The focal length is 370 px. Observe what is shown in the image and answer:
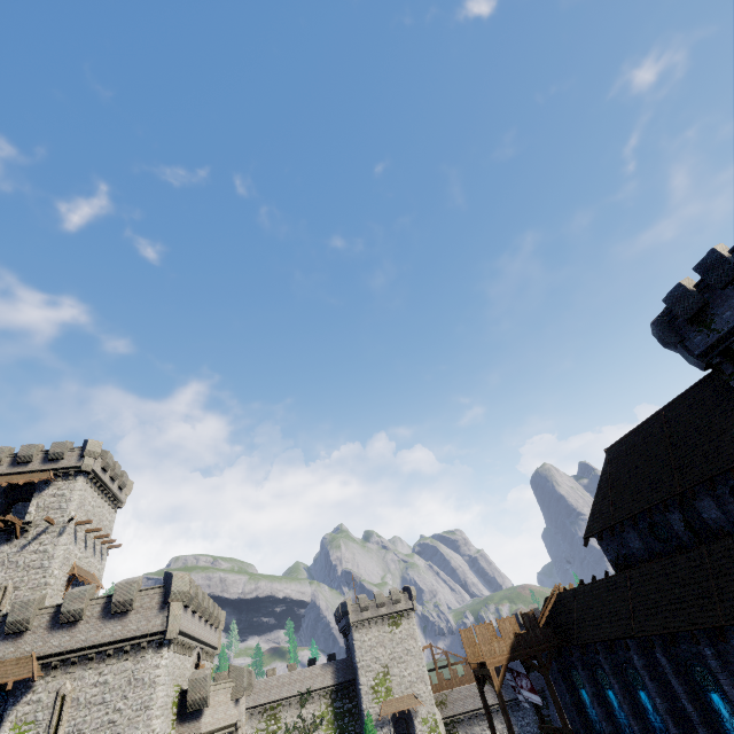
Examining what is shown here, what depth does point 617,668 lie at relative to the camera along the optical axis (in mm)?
23625

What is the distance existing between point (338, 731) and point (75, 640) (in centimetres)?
4205

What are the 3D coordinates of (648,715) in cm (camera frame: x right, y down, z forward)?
(1675, 2070, 2183)

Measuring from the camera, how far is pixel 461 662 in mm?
56188

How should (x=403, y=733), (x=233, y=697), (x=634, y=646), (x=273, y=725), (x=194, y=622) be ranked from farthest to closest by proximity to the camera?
(x=403, y=733)
(x=273, y=725)
(x=194, y=622)
(x=233, y=697)
(x=634, y=646)

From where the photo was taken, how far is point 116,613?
2508cm

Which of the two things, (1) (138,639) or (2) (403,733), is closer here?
(1) (138,639)

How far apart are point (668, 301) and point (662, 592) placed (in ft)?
55.1

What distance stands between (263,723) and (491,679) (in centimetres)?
4063

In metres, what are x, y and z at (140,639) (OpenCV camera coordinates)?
(-15.23, 18.31, 24.67)

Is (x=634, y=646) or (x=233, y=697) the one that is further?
(x=233, y=697)

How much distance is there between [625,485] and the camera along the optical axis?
2653cm

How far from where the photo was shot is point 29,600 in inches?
967

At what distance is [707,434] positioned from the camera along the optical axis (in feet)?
70.4

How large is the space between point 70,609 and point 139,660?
5750mm

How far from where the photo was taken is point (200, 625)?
3259 cm

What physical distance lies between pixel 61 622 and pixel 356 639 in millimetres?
40844

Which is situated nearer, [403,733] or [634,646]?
[634,646]

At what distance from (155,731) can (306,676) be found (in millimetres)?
36122

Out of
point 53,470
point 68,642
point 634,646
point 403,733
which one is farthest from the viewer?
point 403,733

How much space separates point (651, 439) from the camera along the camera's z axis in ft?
84.3

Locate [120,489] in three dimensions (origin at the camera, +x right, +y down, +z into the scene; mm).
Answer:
(-28949, 14373, 43188)

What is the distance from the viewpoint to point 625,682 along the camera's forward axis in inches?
907
